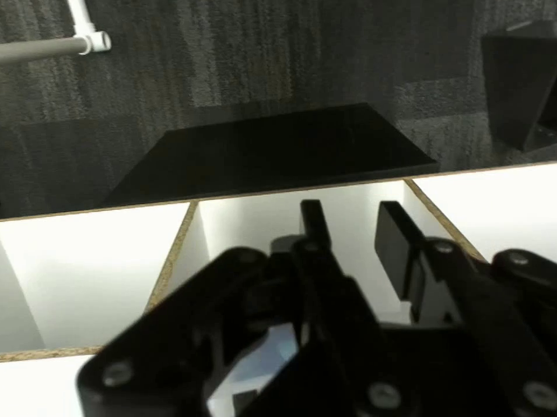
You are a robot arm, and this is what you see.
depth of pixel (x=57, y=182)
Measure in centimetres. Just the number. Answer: 111.4
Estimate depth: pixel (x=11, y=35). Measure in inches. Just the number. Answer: 38.2
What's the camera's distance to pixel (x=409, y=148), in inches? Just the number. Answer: 27.3
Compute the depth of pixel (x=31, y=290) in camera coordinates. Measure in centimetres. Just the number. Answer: 66.2
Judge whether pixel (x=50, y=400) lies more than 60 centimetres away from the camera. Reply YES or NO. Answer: NO
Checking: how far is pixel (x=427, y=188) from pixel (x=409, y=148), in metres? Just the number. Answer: 0.112
